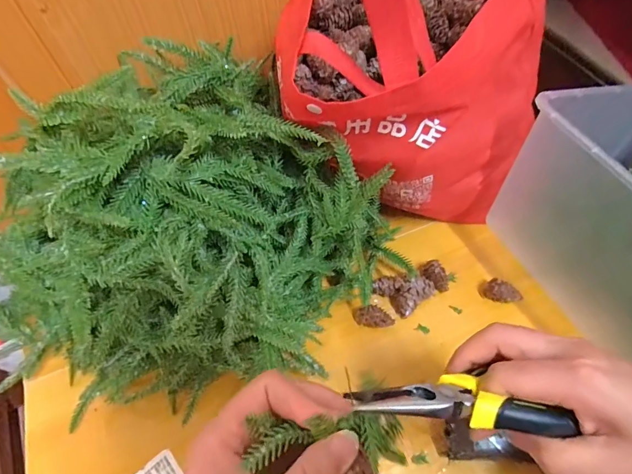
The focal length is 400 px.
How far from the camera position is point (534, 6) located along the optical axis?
335mm

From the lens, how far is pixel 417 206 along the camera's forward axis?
0.422m

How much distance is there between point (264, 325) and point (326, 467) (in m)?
0.158

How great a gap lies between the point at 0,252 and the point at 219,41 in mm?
357

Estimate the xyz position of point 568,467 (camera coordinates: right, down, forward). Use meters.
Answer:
(0.127, 0.115, 0.196)

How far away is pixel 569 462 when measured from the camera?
0.196 m

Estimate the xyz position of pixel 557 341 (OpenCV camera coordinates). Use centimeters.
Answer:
(13.7, 5.9, 22.1)

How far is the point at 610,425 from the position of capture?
0.186 metres

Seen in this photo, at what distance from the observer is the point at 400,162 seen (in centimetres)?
35.0

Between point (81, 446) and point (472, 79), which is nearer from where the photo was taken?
point (472, 79)

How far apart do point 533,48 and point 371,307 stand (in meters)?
0.294

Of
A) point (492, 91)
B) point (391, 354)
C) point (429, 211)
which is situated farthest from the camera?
point (429, 211)

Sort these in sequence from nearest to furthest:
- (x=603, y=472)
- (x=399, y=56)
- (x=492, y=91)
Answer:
(x=603, y=472) < (x=399, y=56) < (x=492, y=91)

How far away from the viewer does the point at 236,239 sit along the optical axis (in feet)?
0.986

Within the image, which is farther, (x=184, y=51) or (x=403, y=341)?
(x=403, y=341)

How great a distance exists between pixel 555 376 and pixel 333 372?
22.2 centimetres

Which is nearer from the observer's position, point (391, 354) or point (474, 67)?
point (474, 67)

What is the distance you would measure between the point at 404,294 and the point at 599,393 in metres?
0.219

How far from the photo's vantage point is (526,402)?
0.206 m

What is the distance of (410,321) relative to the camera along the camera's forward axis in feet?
1.352

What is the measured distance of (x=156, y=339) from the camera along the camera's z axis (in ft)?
1.063

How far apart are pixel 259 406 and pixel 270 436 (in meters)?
0.014

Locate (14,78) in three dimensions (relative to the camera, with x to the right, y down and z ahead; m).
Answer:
(-0.349, -0.185, 0.483)
